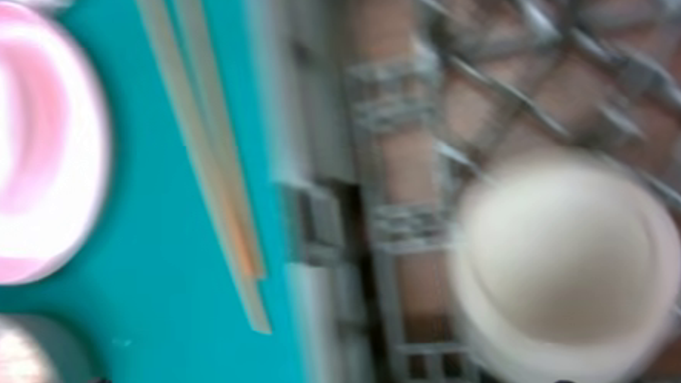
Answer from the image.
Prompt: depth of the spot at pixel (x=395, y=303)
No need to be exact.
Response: approx. 10 inches

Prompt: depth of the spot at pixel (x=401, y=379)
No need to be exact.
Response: approx. 10 inches

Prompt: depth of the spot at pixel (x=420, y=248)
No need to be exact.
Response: approx. 10 inches

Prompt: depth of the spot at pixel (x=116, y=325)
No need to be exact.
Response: approx. 13 inches

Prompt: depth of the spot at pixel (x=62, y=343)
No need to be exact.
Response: approx. 12 inches

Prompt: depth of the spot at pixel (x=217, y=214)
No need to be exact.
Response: approx. 12 inches

